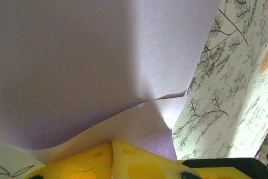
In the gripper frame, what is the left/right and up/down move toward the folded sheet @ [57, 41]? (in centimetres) 1.6 to the left; 5.4 up
